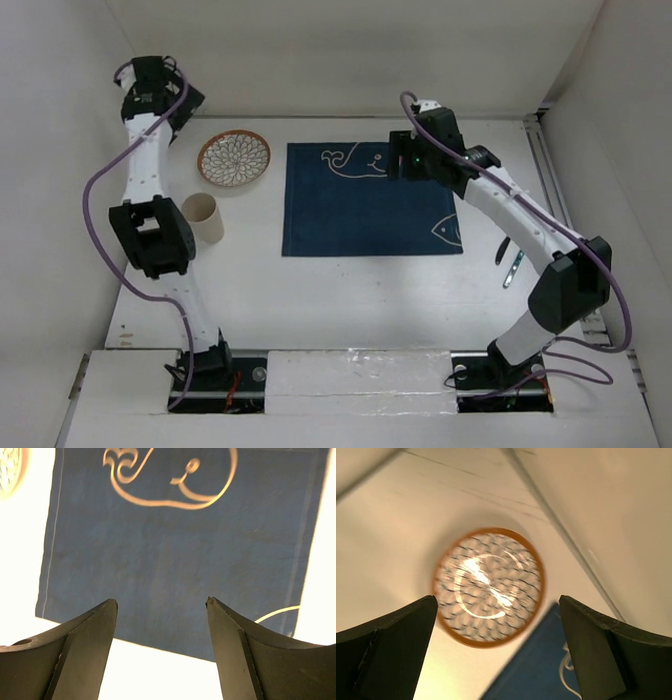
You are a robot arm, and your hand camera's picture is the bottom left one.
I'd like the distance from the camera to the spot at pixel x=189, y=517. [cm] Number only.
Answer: 33.9
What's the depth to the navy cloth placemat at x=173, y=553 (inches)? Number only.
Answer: 13.6
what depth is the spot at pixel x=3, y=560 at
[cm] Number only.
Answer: 41.5
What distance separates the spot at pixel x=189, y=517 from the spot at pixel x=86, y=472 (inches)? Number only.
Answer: 8.2
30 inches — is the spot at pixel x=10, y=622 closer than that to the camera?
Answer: Yes.
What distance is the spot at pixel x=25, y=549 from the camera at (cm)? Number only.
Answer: 40.4
